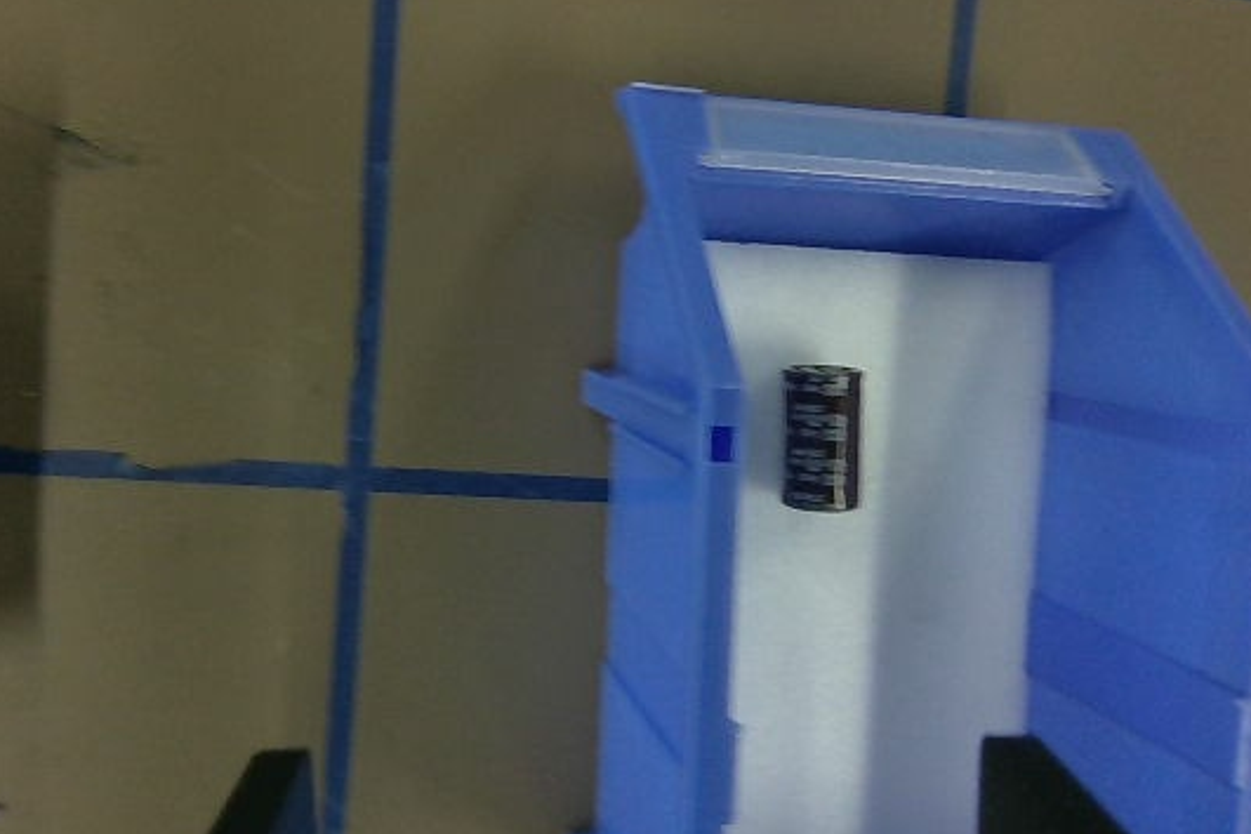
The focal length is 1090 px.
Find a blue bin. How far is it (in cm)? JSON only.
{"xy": [667, 578], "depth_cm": 34.9}
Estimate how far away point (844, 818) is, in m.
0.455
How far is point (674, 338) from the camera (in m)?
0.357
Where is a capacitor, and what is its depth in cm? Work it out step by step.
Position in the image: (821, 439)
Opposite edges: (820, 512), (823, 366)
Size in pixels = √((823 − 820)² + (512 − 366)²) = 146 px
Actual size ≈ 5.8 cm
Depth = focal length × actual size / size in pixels = 1090 × 5.8 / 146 = 43.3 cm
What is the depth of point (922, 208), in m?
0.399
